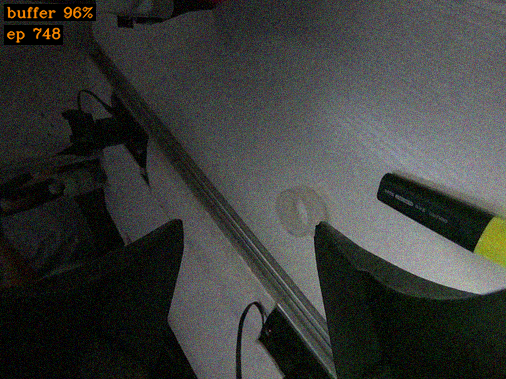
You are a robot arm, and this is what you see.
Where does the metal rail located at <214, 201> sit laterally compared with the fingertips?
left by 6.6 cm

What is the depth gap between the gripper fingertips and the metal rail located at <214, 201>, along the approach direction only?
21.0 cm

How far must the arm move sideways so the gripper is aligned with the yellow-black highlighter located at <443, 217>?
right by 12.5 cm

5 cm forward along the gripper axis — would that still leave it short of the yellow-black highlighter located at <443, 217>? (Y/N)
N

